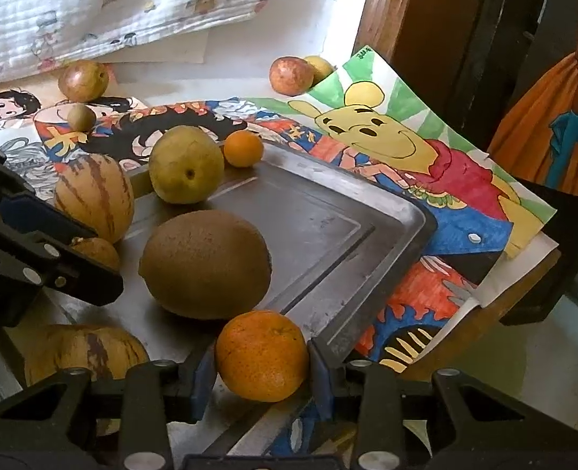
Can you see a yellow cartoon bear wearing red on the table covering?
Yes, you can.
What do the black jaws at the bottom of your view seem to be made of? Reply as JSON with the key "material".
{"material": "plastic"}
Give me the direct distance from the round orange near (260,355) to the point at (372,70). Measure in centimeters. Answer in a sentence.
A straight line from the round orange near (260,355) to the point at (372,70) would be 54.9 cm long.
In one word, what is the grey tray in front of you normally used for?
Serving
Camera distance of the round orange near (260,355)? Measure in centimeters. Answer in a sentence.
The distance from the camera to the round orange near (260,355) is 12.7 cm.
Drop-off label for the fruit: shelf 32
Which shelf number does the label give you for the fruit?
The label gives shelf 32.
